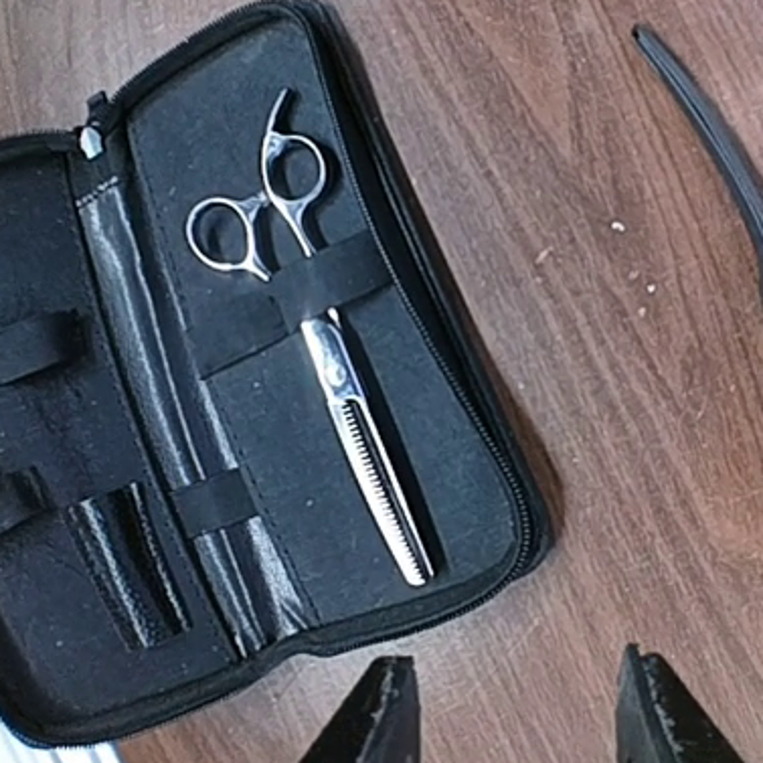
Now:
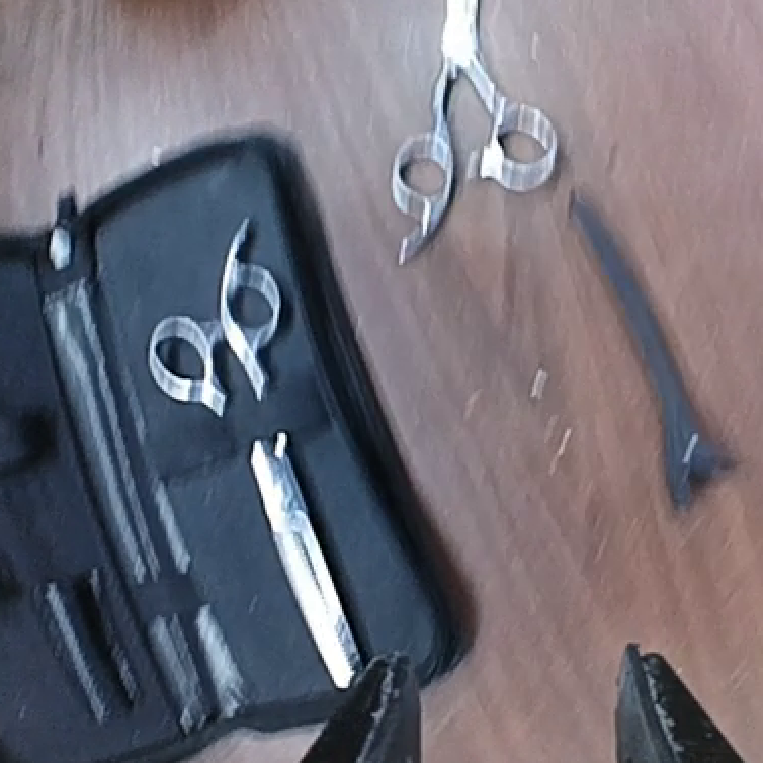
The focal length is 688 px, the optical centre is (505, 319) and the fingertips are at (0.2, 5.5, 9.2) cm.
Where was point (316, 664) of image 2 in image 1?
[384, 568]
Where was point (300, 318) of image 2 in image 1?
[348, 180]
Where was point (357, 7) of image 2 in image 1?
out of view
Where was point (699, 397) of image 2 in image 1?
out of view
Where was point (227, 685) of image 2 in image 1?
[282, 605]
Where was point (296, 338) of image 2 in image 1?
[345, 201]
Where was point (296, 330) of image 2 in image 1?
[344, 193]
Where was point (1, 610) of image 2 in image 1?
[33, 529]
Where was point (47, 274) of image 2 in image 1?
[78, 177]
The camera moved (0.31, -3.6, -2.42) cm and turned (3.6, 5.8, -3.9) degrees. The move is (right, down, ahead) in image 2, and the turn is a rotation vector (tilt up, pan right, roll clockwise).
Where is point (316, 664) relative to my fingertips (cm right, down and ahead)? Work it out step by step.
Same point in image 1: (384, 568)
Lens distortion: too large to triangulate
Depth ≈ 22.1 cm
Right of the camera ≈ -6.8 cm
Down from the camera ≈ 12.5 cm
From the fingertips = (right, down, depth) - fingertips = (-6.8, 12.5, 22.1) - (0.2, 5.5, 9.2) = (-7.0, 7.0, 12.9) cm
Between the fingers? no
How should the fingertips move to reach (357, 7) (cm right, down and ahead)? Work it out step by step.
Same point in image 1: out of view, so can't triangulate
Depth ≈ 26.2 cm
Right of the camera ≈ -6.2 cm
Down from the camera ≈ -13.0 cm
From the fingertips = (right, down, depth) - fingertips = (-6.2, -13.0, 26.2) - (0.2, 5.5, 9.2) = (-6.4, -18.5, 17.0) cm
Between the fingers? no
